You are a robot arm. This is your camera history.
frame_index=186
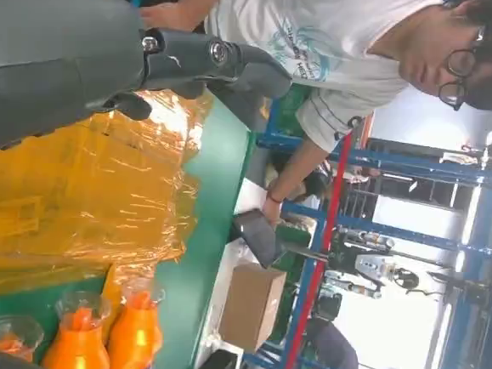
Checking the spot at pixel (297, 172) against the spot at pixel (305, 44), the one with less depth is the spot at pixel (305, 44).
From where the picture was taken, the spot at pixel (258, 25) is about 851 millimetres away.
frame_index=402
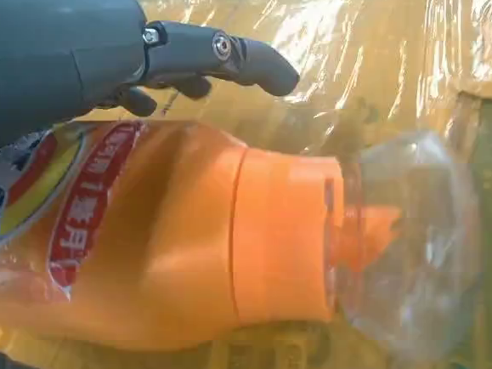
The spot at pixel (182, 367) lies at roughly 122 millimetres from the camera.
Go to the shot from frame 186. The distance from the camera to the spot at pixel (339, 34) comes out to 800 millimetres.
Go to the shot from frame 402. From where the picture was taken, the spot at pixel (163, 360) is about 124 millimetres away.
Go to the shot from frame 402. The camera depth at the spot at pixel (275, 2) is 248 millimetres.
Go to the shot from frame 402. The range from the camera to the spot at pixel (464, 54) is 189 millimetres.
